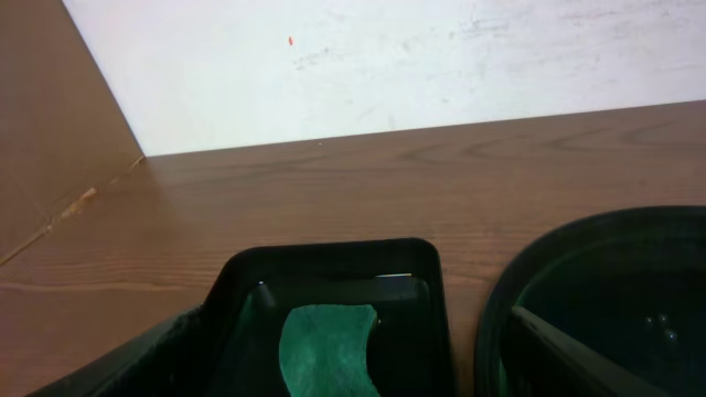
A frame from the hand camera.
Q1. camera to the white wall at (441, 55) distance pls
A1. Roughly 52.7 cm.

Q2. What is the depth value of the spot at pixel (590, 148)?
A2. Roughly 45.9 cm.

